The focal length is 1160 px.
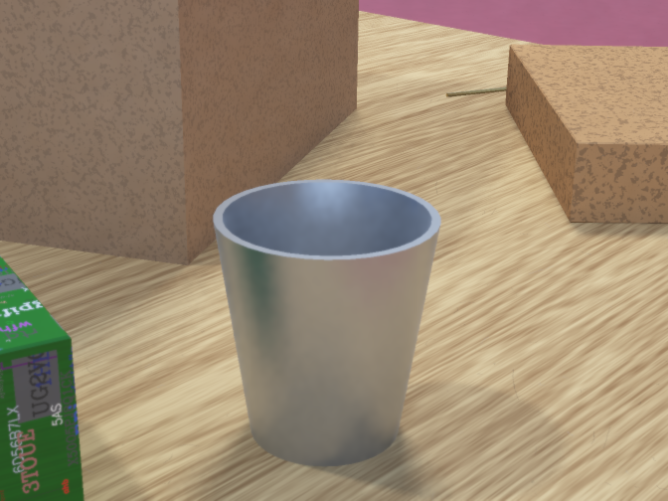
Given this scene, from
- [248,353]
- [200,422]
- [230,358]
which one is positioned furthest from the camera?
[230,358]

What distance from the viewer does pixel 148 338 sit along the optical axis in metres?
0.481

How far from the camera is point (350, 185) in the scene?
0.419 meters

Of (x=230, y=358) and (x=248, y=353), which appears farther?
(x=230, y=358)

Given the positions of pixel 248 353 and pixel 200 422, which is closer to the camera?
pixel 248 353

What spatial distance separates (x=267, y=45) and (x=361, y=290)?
29.5 cm

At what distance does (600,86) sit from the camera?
2.316ft

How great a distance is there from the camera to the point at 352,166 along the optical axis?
0.697 metres

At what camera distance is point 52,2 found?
20.60 inches

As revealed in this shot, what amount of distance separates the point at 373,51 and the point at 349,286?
66.2 cm

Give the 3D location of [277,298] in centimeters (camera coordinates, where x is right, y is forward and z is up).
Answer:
(-1.8, 36.3, -1.5)

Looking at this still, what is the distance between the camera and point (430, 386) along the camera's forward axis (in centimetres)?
44.6

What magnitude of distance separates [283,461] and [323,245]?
0.081m

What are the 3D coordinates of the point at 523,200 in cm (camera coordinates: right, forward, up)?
(10.6, 64.6, 2.8)

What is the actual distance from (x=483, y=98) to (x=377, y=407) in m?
0.500

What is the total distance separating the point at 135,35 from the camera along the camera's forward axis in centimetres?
51.7

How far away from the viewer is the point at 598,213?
61.1cm

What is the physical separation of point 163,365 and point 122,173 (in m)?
0.122

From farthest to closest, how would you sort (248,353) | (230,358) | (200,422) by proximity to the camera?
(230,358) > (200,422) > (248,353)

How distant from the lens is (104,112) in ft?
1.758

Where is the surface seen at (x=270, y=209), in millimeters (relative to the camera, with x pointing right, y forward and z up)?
(-23, 415, 15)

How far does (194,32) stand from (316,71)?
197mm
